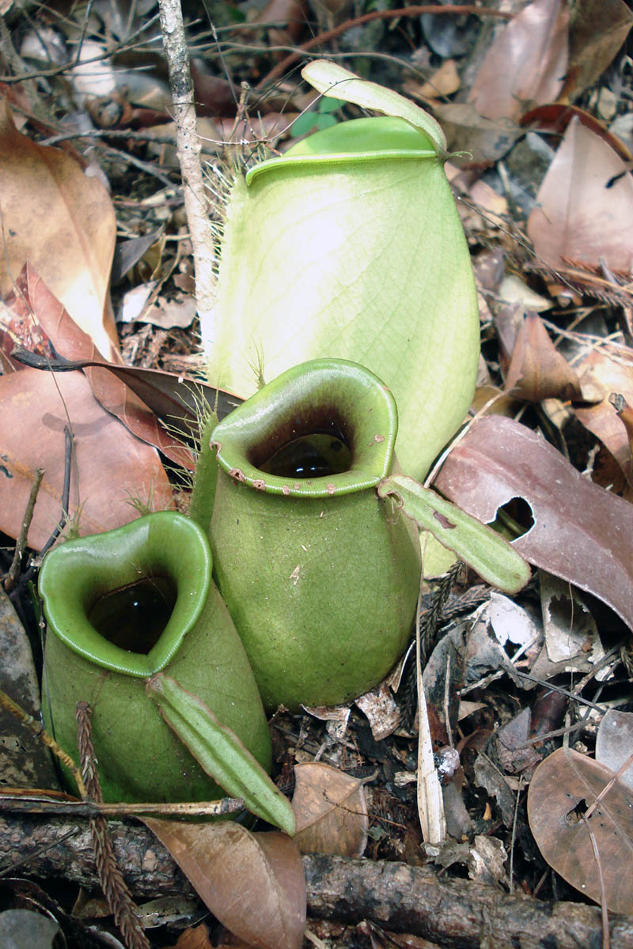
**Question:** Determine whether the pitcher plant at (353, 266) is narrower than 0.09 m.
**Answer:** yep

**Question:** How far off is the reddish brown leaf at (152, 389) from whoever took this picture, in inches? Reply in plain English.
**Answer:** The range from the camera to the reddish brown leaf at (152, 389) is 9.4 in.

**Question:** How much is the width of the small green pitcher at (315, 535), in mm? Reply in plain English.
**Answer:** The small green pitcher at (315, 535) is approximately 40 mm in width.

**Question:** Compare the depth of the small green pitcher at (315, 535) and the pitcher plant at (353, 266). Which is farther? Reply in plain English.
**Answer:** Comparing how far the small green pitcher at (315, 535) and the pitcher plant at (353, 266) are from the camera, the farther is the pitcher plant.

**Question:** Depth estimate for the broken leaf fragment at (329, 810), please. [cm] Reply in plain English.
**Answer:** The broken leaf fragment at (329, 810) sits 20.1 cm from the camera.

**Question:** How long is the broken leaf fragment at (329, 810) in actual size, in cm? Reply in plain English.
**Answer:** The longest side of the broken leaf fragment at (329, 810) is approximately 2.0 cm.

